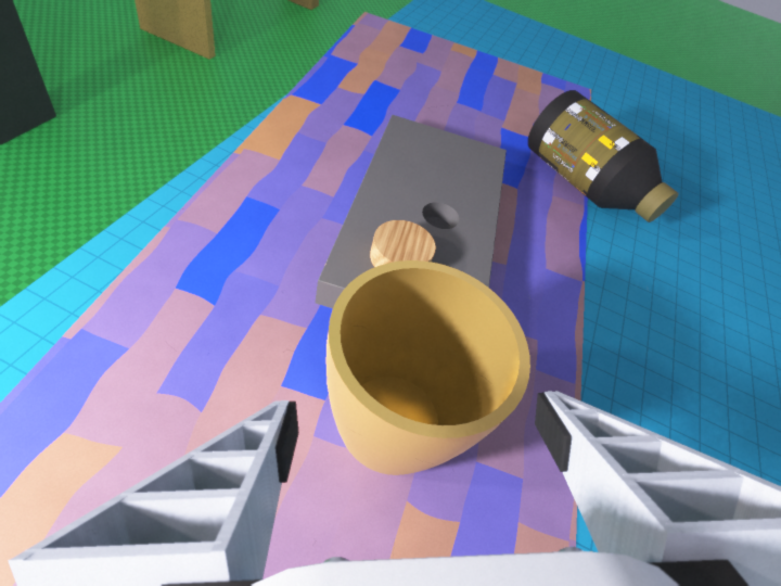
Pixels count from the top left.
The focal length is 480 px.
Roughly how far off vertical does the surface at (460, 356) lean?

9 deg

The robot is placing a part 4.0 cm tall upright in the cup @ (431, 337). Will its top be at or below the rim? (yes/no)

yes

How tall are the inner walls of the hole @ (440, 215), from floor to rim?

1.4 cm

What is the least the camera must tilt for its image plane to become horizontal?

40 deg

